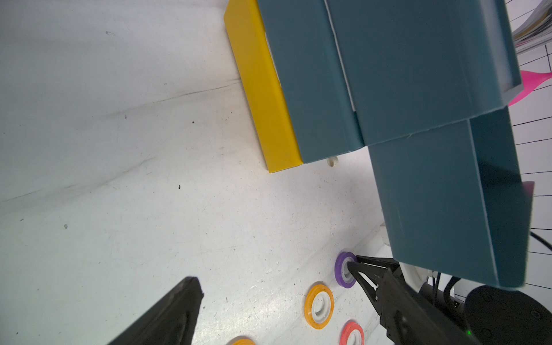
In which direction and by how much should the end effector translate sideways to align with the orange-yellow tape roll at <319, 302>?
Maybe 2.2in to the right.
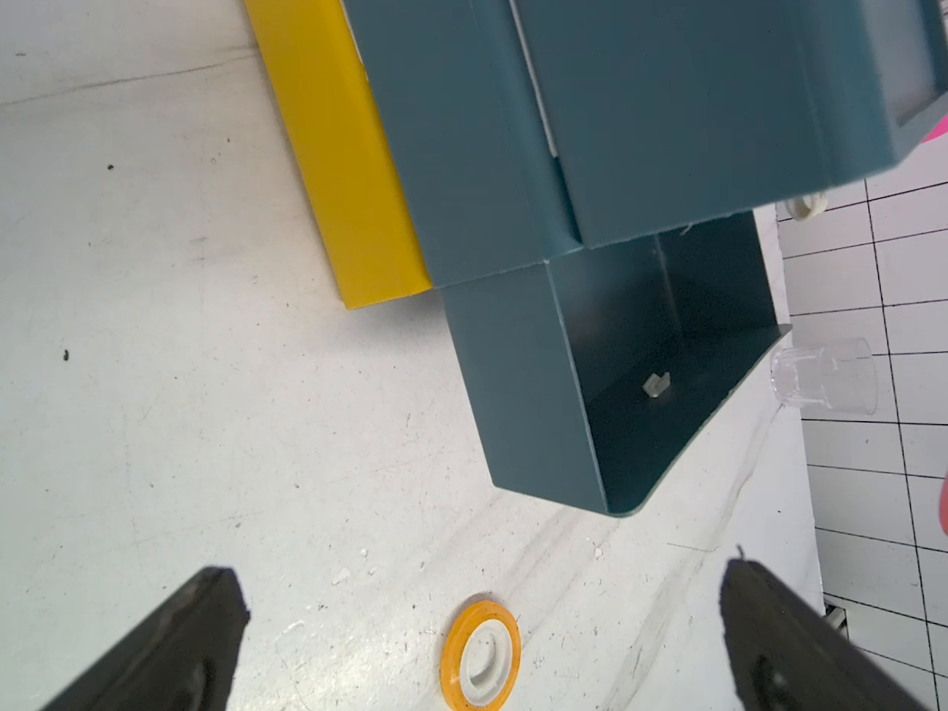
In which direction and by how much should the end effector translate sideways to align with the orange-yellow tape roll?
Maybe 0.3in to the right.
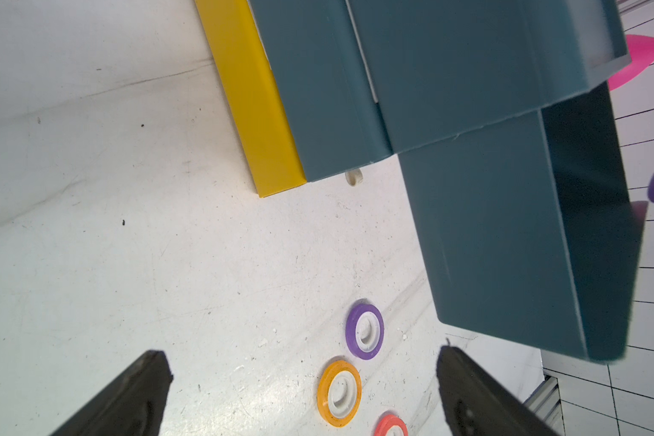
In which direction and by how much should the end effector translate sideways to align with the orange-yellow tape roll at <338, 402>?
Maybe 2.0in to the right.
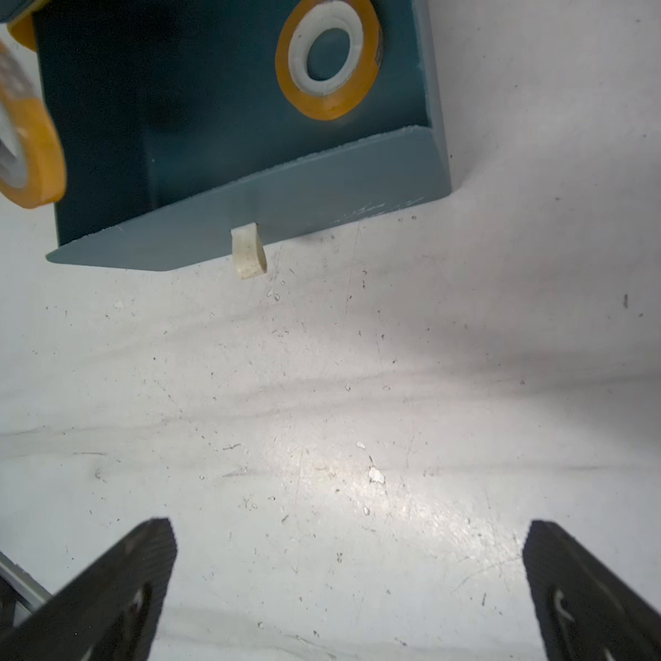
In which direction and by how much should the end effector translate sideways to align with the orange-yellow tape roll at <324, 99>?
Maybe 0.6in to the left.
